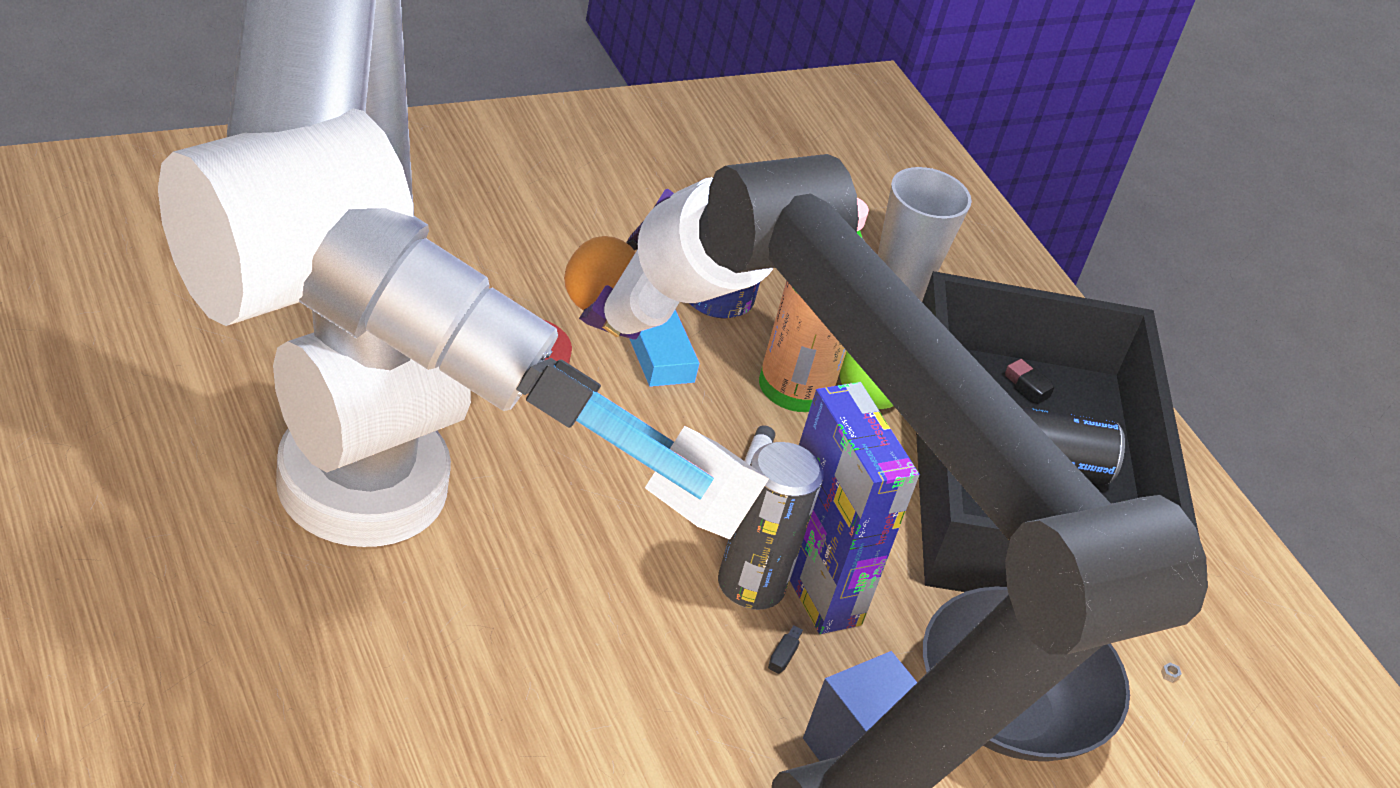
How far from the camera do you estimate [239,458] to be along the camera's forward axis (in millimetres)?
1456

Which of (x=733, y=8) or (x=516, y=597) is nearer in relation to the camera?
(x=516, y=597)

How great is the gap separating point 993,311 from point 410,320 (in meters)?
0.758

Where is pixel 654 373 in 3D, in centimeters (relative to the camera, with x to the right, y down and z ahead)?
(-3.8, -1.7, 158.9)

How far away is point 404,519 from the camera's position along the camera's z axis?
1405mm

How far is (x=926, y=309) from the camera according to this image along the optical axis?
1.051 meters

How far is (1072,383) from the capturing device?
1701 mm

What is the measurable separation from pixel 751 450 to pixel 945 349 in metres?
0.544

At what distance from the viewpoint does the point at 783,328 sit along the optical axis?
156.8 centimetres

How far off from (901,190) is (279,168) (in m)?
0.797

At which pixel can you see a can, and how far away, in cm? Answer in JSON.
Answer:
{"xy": [771, 527], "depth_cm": 137.5}

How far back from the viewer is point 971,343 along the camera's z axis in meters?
1.704

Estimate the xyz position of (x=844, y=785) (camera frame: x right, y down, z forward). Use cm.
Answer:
(8.6, 23.4, 114.4)

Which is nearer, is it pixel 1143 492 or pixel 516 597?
pixel 516 597

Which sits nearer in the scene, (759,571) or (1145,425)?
(759,571)

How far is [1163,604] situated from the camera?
0.893 meters

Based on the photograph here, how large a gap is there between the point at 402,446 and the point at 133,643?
23.2 cm

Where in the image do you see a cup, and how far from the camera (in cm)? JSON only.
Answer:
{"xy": [921, 224], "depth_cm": 166.2}

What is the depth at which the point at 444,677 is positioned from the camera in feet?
4.404
